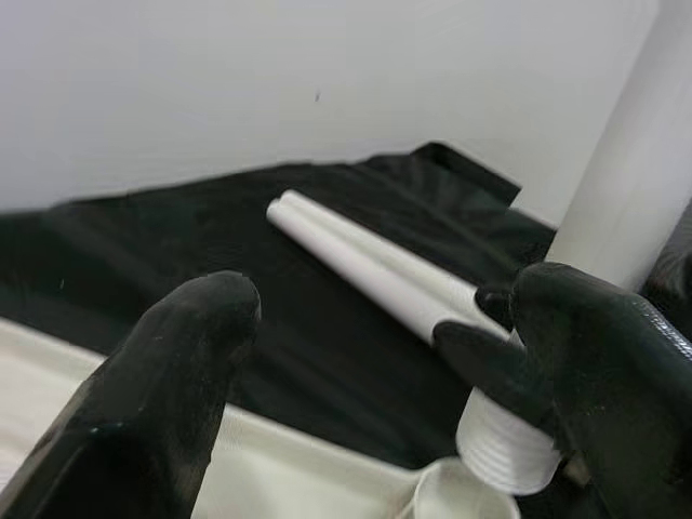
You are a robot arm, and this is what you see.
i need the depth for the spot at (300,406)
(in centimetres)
34.0 cm or so.
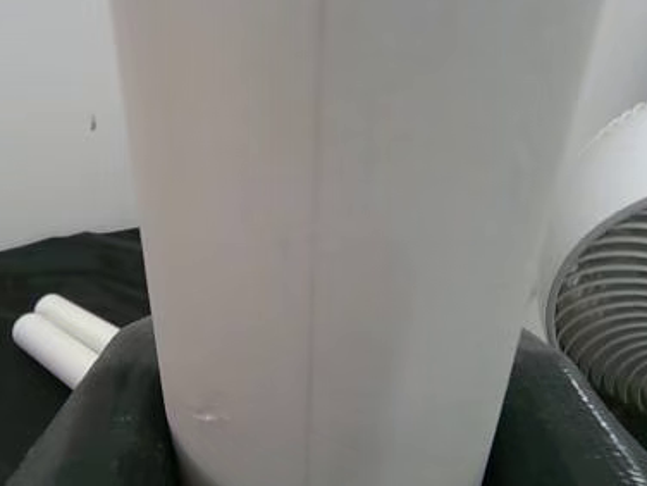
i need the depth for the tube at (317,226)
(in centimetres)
5.4 cm or so.
